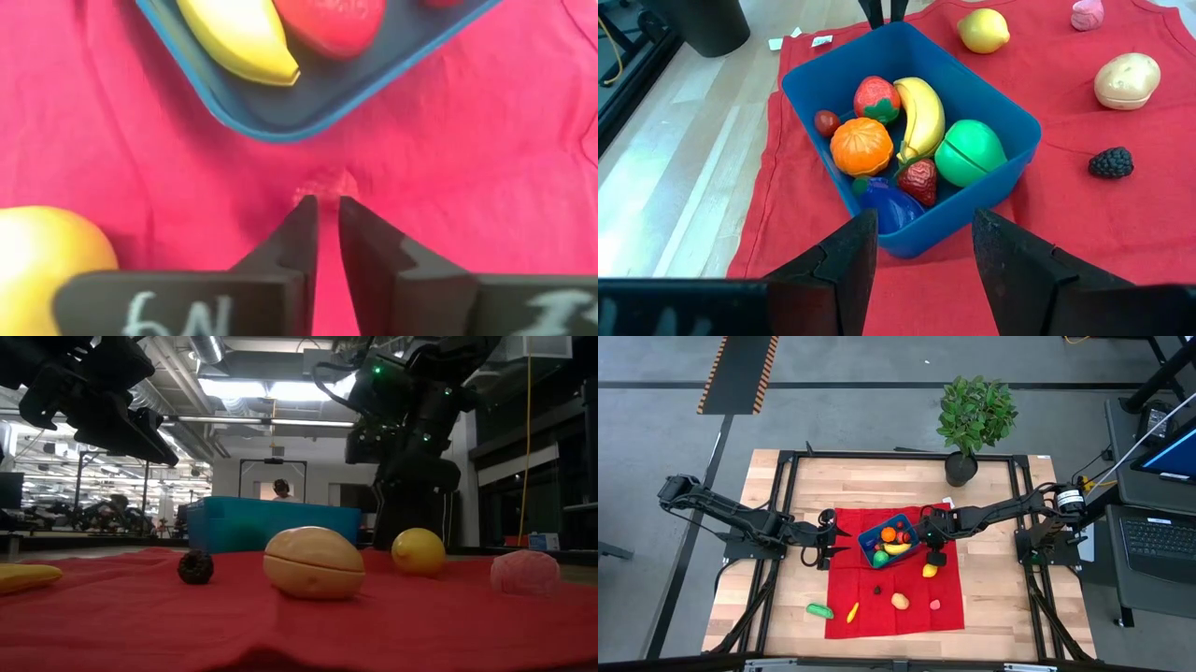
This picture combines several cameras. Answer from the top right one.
- Estimate how far from the lens the green fruit at (969, 152) is. Give it in inches. Just the number.
= 8.1
- In terms of distance to the camera, which is greater: the point at (624, 312) or the banana at (919, 111)?
= banana at (919, 111)
- Give me the difference in range between the point at (847, 64) and the point at (1089, 321), the first being farther. Give it in inches. Just the number.
= 9.1
- please estimate depth for the point at (1119, 19)
Give it in inches. Just the number.
= 12.7
- how far is the green fruit at (969, 152) from the banana at (919, 111) in real life
Give it in inches. Just the number.
= 2.7
- distance from the point at (984, 111) to the point at (624, 312), in inches? Just the number.
= 8.8
